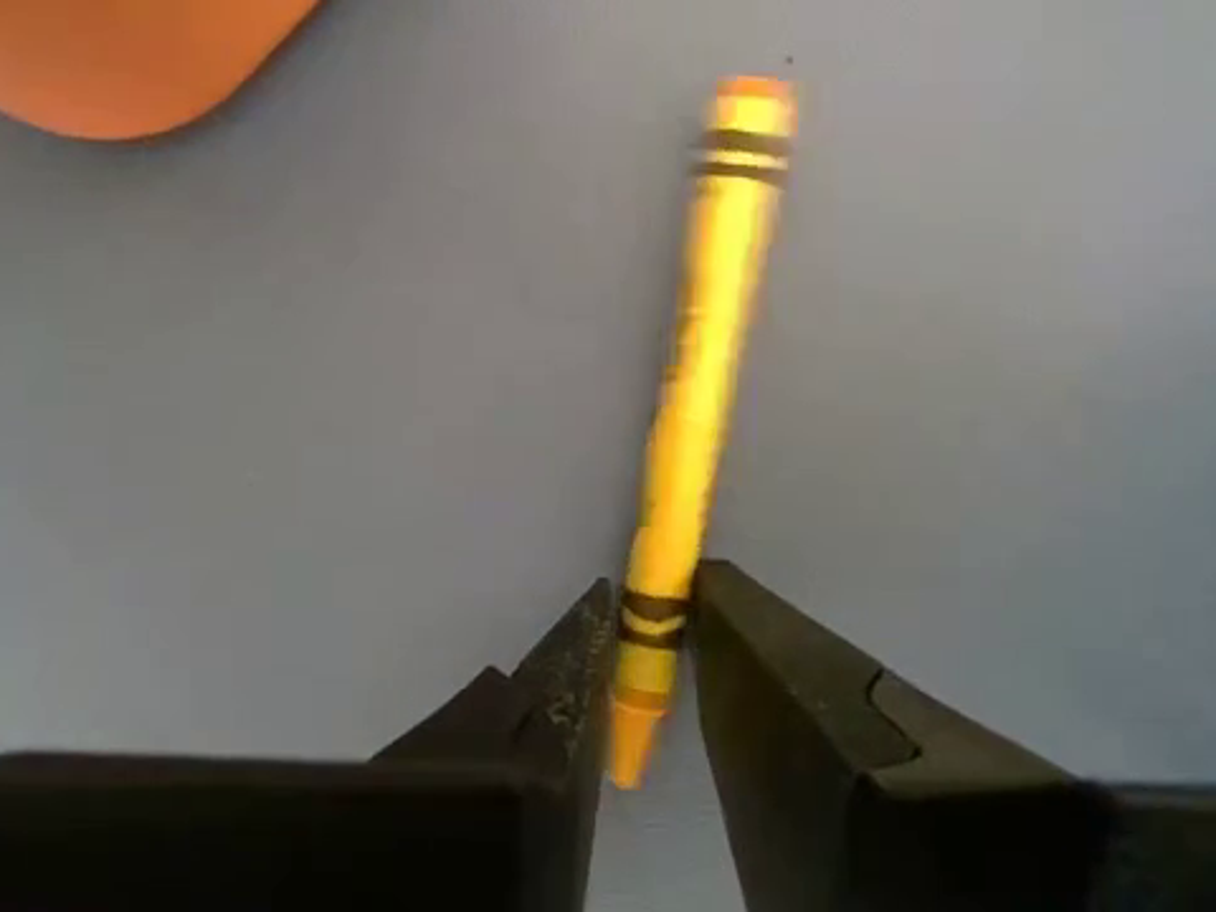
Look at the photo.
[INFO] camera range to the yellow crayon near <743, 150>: 10 cm
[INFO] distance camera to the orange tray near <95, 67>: 9 cm
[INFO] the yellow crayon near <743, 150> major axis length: 9 cm
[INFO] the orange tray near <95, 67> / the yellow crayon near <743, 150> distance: 7 cm
